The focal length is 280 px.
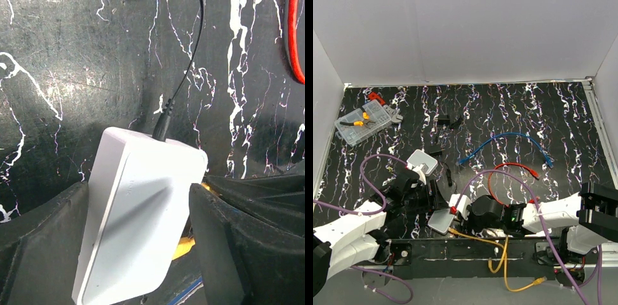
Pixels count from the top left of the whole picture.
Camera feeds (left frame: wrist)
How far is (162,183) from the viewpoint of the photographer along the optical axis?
0.504 ft

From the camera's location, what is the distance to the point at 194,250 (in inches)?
10.33

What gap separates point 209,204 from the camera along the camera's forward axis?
0.353ft

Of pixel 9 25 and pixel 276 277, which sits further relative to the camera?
pixel 9 25

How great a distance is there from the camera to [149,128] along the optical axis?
0.17 metres

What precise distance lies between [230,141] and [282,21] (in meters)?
0.10

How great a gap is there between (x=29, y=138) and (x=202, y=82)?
0.12 m

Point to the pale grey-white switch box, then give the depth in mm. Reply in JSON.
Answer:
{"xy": [143, 209], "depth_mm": 152}

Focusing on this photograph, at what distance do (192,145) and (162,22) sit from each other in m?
0.09

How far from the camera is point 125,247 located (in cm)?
15.4

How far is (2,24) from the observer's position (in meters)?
0.10

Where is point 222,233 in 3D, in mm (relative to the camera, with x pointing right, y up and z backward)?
(23, -26, -89)

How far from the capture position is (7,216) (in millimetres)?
126

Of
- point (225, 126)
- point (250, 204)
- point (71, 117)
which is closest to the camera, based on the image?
point (71, 117)

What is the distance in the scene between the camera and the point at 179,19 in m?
0.15

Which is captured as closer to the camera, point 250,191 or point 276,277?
point 276,277

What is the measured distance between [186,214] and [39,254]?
0.381ft

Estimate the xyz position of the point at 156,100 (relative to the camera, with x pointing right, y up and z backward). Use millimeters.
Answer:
(2, 31, -162)
